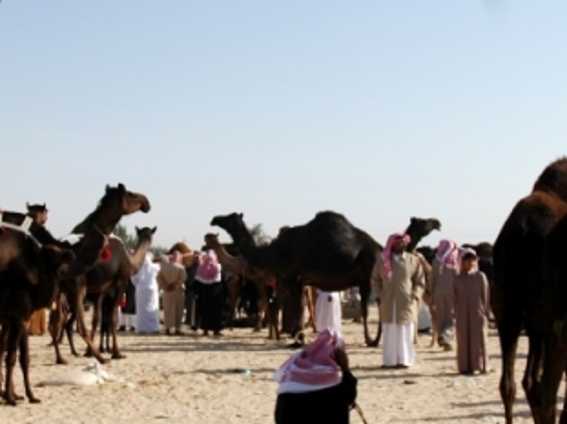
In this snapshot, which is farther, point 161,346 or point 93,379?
point 161,346

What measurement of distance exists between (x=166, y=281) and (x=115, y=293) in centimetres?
737

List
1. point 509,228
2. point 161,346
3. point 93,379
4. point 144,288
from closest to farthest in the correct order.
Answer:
point 509,228 < point 93,379 < point 161,346 < point 144,288

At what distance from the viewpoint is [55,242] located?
617 inches

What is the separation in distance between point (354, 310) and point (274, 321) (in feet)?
35.8

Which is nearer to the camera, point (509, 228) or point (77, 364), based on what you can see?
point (509, 228)

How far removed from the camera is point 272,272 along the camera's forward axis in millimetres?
22033

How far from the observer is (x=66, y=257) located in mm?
13659

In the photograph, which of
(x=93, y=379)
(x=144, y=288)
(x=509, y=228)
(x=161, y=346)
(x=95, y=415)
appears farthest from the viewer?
(x=144, y=288)

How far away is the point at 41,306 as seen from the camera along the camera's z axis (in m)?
14.0

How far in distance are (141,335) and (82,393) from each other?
12412mm

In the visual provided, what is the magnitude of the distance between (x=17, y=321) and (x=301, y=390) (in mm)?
5059

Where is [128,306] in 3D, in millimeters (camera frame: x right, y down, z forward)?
(-4497, 2739, 30694)

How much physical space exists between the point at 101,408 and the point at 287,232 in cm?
961

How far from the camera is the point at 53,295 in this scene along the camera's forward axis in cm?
1417

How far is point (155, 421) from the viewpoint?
11777 mm

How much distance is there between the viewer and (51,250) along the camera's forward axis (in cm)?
1361

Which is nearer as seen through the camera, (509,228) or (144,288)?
(509,228)

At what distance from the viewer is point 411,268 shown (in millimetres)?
18012

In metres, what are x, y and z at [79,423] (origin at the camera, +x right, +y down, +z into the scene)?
(-2.25, 2.32, 11.67)

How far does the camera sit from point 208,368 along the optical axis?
17647 millimetres

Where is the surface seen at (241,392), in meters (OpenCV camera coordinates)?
(-0.57, 2.44, 14.44)

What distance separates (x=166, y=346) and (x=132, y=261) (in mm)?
2865
